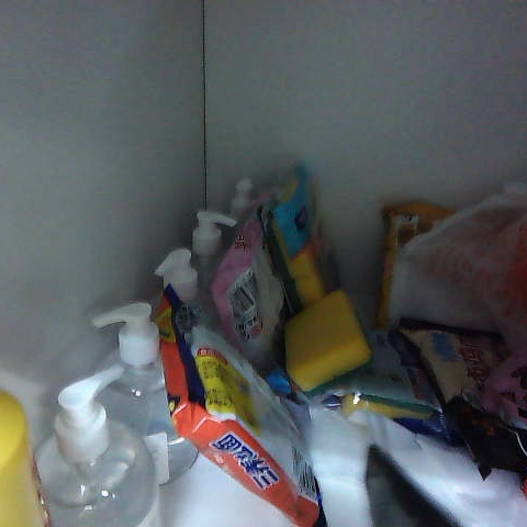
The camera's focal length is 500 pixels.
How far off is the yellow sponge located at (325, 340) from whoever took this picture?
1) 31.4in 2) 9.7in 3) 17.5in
3) 17.5in
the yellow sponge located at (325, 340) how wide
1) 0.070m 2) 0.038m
1) 0.070m
